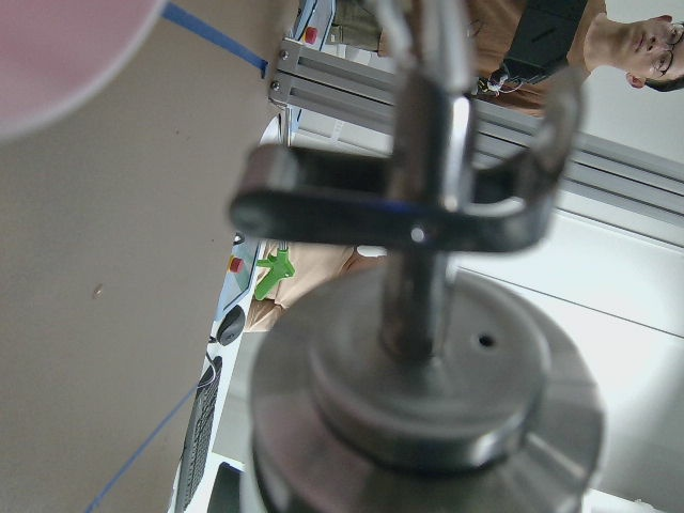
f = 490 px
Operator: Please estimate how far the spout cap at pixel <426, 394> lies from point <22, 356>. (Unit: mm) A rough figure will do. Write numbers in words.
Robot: Two hundred thirty-seven millimetres
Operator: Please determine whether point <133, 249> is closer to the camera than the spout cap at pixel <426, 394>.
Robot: No
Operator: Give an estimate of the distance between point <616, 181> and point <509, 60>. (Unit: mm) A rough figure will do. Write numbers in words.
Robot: Seven hundred seventeen millimetres
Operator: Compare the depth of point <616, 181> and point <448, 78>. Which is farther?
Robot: Point <616, 181>
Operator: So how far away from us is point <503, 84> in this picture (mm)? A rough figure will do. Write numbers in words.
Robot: One thousand one hundred ninety-three millimetres
